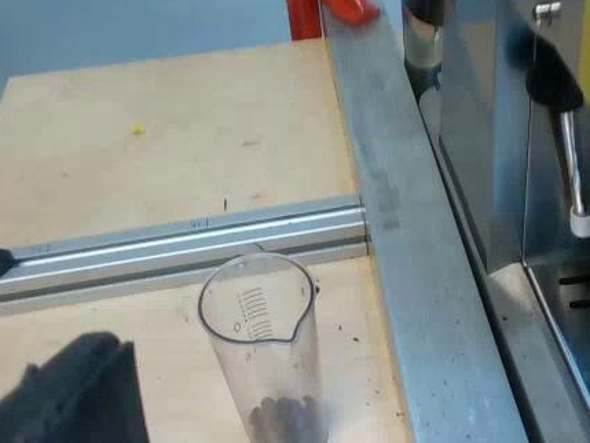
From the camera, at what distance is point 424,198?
48.9cm

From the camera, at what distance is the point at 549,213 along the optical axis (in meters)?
0.416

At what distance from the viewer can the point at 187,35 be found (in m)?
1.259

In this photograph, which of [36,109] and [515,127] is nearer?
[515,127]

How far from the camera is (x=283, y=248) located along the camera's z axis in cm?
52.1

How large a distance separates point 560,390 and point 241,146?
324 mm

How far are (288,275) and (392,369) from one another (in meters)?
0.109

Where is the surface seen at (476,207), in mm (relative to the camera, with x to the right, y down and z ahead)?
(100, -8, 452)

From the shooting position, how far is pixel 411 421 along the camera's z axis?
1.255 ft

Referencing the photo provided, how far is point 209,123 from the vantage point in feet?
2.144

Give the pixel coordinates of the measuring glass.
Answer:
(264, 379)

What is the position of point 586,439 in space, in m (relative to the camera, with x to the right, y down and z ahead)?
(0.127, 0.095, 0.359)

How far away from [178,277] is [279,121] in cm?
17.4

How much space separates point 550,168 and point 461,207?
0.087 metres

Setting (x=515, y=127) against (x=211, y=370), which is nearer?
(x=515, y=127)

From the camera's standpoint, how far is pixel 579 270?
1.396ft

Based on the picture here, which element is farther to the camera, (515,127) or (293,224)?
(293,224)

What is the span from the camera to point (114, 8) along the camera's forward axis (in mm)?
1222
